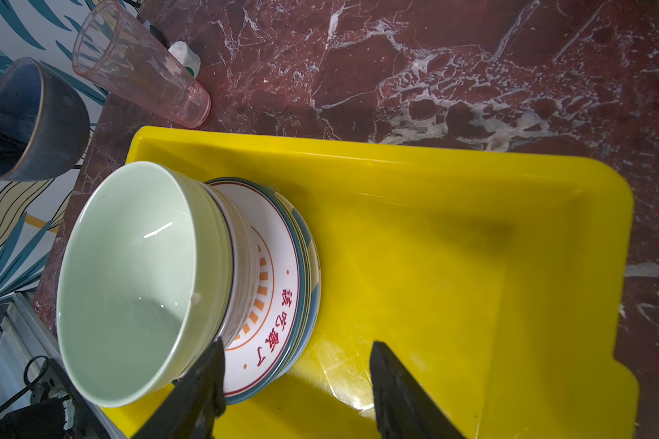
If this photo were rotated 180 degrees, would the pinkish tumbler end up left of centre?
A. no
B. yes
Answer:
A. no
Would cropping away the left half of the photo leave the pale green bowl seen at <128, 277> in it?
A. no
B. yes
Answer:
A. no
